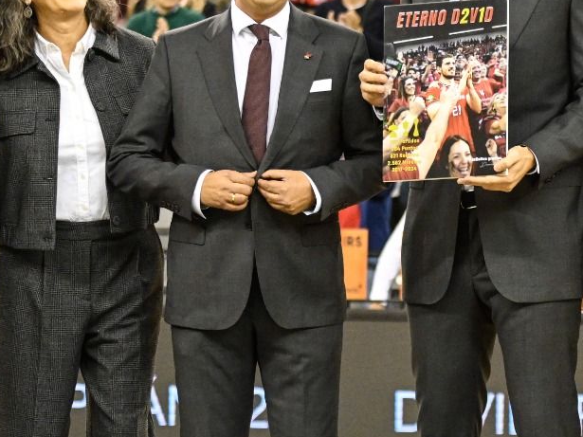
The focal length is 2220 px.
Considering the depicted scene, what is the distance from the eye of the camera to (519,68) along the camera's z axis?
611 cm

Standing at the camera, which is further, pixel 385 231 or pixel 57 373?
pixel 385 231

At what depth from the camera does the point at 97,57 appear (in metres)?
6.56

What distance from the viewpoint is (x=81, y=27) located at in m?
6.59

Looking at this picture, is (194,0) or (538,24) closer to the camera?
(538,24)

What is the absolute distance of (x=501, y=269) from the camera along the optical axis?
6042 mm

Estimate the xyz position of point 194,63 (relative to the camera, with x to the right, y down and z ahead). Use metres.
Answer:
(-0.28, -0.44, 6.42)

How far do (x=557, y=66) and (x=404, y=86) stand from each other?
17.6 inches

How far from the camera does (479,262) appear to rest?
6.12 m

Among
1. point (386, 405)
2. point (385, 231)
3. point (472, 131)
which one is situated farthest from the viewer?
point (385, 231)

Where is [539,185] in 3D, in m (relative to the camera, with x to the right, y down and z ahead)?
(0.67, -0.09, 6.03)

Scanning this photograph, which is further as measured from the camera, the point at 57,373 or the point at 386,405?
the point at 386,405

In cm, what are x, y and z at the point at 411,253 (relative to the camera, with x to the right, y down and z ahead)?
(34, 10, 621)

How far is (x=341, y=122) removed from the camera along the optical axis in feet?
21.1

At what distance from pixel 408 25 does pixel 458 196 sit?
50cm

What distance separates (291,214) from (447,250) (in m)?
0.46

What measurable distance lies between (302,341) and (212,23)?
978 mm

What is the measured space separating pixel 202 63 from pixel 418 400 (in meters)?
1.15

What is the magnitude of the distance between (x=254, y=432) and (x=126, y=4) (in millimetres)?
4875

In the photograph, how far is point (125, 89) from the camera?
6577 mm

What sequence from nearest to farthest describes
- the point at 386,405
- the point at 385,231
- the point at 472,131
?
the point at 472,131, the point at 386,405, the point at 385,231

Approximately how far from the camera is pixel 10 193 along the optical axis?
6.49 meters

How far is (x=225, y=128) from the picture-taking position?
6351mm
